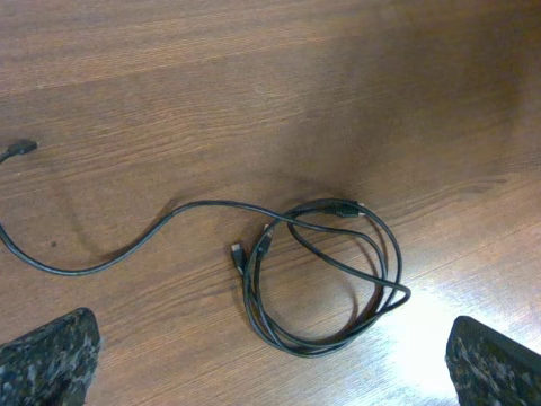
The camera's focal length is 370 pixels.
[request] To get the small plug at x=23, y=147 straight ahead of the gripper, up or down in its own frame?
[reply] It's down.
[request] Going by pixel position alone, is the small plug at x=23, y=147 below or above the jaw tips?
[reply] The small plug at x=23, y=147 appears above the jaw tips in the frame.
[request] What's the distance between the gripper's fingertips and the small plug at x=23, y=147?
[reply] That's about 385 millimeters.
